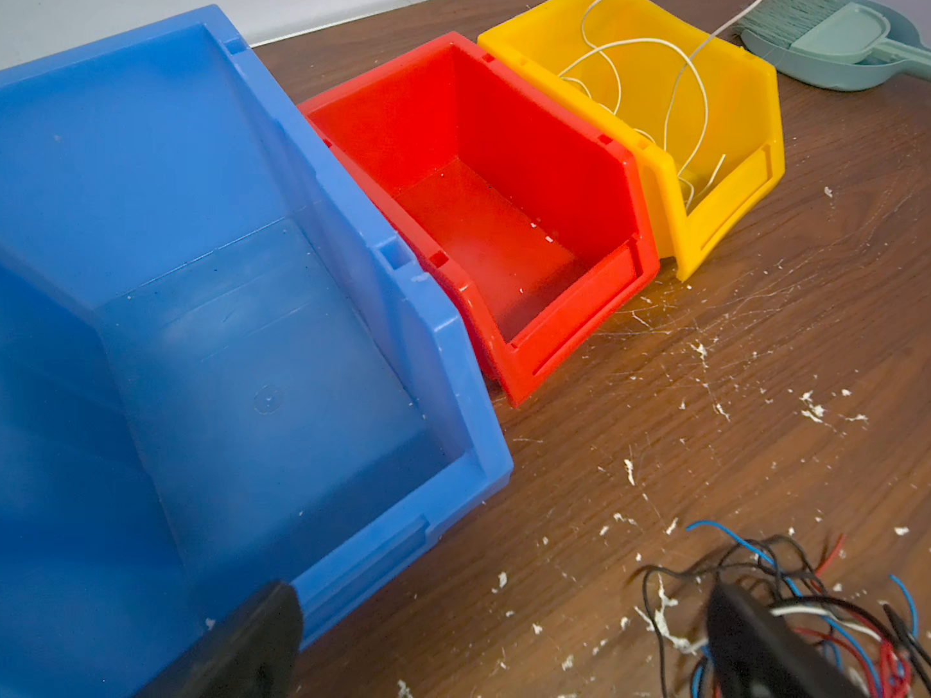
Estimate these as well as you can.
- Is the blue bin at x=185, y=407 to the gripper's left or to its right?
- Left
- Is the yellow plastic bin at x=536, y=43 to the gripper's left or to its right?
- Right
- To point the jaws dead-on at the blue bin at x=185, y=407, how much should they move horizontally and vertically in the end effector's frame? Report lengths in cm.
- 16.8 cm left and 4.5 cm down
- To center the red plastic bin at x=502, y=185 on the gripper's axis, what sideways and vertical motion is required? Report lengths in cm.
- 0.4 cm right and 4.4 cm up
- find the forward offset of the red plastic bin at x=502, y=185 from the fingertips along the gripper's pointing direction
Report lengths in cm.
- 26.3 cm
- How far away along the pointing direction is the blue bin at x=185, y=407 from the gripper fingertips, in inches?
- 5.2 in
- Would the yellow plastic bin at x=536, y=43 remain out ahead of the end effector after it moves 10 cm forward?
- Yes
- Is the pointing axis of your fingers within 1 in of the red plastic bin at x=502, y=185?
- No
